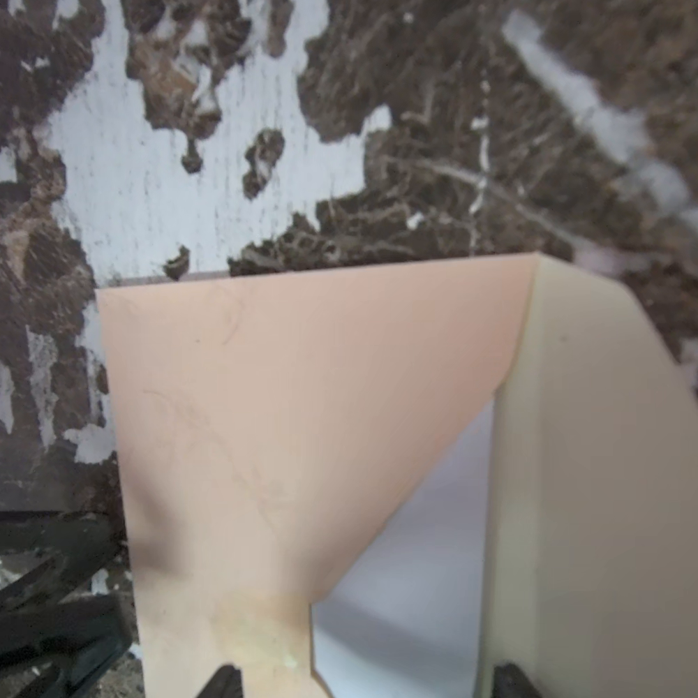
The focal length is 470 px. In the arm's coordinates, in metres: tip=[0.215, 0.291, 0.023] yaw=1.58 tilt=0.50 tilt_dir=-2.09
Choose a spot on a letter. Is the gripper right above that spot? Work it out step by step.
Letter: at (408, 583)
Where the gripper would land: (381, 615)
Offset right in the picture: about 0.006 m
Offset up in the picture: about 0.009 m
Picture right, in the arm's axes = (cos(yaw), sin(yaw)) = (cos(1.58), sin(1.58)) = (-0.009, 1.000)
Picture up, in the arm's axes = (-sin(yaw), cos(yaw)) = (-1.000, -0.009)
Move = offset right * picture right + offset up * picture up = 0.006 * (-0.009, 1.000) + 0.009 * (-1.000, -0.009) = (-0.009, 0.006) m
New position = tip + move = (0.215, 0.291) + (-0.009, 0.006) = (0.206, 0.297) m
Length of the move = sqrt((-0.009)^2 + 0.006^2) = 0.011 m
Lined up (within 0.02 m)? 0.011 < 0.02, so yes
